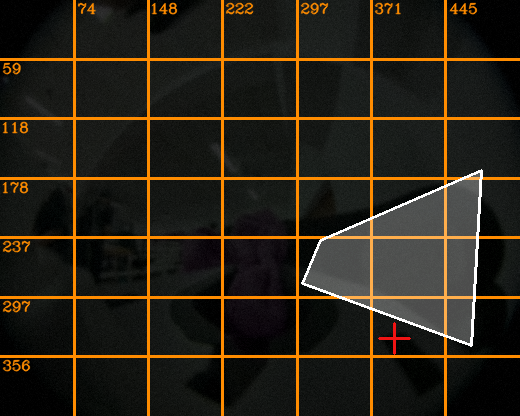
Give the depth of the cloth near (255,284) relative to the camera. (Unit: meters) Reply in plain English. It's 0.08 m away.
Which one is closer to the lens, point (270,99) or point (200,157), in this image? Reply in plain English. That's point (270,99).
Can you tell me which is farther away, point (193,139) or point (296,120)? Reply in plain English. Point (193,139), it's more distant.
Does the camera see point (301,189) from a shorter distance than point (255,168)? yes
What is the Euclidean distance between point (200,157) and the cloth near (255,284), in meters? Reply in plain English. About 3.67 m, straight-line.
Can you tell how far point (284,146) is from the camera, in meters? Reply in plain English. 2.67 m or so.
